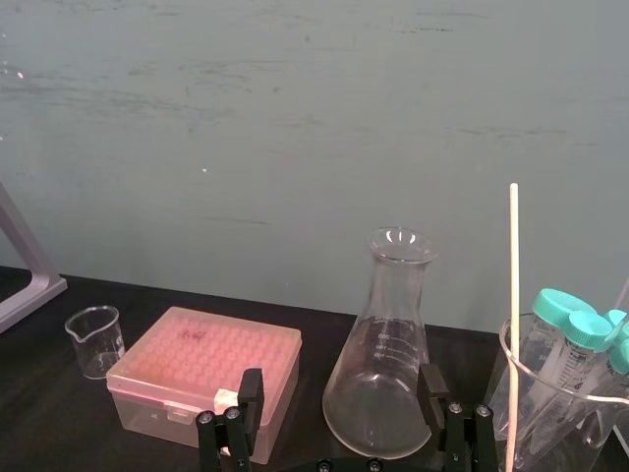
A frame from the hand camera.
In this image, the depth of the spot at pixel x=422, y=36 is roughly 50.8cm.
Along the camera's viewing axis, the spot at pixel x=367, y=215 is 63.2cm out.
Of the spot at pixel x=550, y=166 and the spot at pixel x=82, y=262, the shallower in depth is the spot at pixel x=550, y=166.
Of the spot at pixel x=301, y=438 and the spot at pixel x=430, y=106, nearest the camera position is the spot at pixel x=301, y=438.
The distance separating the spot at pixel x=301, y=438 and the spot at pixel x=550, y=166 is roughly 50.3cm.
